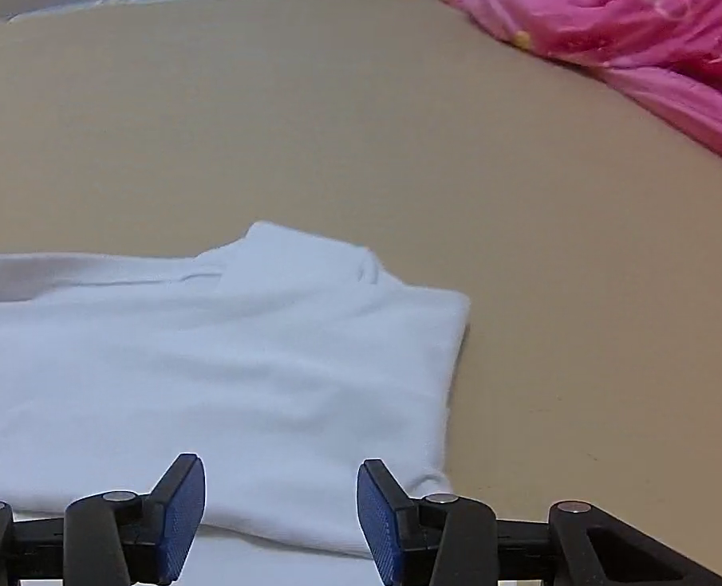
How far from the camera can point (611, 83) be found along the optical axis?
0.860 metres

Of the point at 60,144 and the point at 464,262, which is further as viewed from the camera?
the point at 60,144

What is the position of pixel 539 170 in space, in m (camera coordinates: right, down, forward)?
(0.185, -0.126, 0.588)

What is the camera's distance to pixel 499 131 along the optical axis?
0.660 m

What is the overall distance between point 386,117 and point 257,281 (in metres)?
0.373

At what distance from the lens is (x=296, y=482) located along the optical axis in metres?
0.260

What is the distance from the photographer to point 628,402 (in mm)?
341

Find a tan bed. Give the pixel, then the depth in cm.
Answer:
[447,114], 68.8 cm

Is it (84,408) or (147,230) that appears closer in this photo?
(84,408)

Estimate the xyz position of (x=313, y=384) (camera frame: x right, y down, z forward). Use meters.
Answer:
(-0.024, 0.047, 0.302)

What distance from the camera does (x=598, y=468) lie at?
0.300 m

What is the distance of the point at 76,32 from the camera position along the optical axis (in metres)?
1.027

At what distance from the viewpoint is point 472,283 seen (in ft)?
1.398

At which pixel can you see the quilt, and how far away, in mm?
(686, 34), 757 mm

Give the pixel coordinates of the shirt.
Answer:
(127, 371)

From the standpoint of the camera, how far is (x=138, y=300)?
13.36 inches

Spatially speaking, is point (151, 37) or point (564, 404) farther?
point (151, 37)

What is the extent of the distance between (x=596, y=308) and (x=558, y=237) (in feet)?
0.302

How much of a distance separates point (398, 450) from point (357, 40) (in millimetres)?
834

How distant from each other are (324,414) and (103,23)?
1123mm
